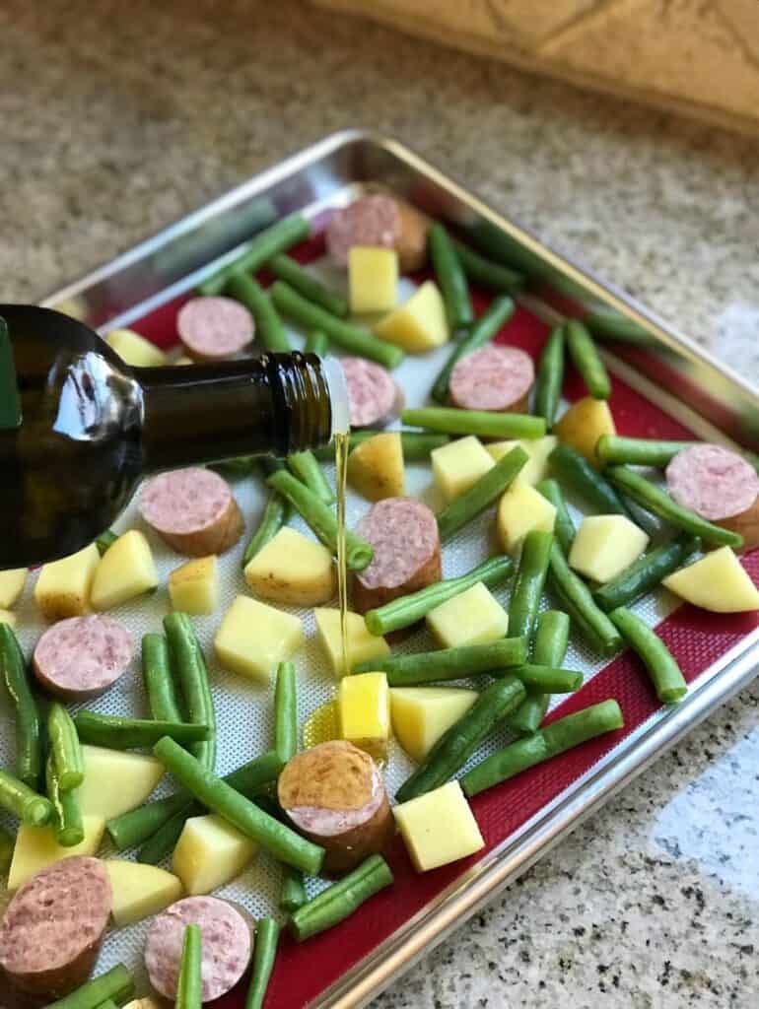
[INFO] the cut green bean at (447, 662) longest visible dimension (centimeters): 5
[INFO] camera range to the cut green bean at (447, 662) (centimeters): 59
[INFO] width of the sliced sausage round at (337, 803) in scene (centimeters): 3
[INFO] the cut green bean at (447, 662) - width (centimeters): 1
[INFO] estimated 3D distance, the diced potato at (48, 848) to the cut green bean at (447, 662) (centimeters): 12
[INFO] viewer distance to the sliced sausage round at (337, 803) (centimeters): 55
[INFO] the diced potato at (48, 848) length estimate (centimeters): 3
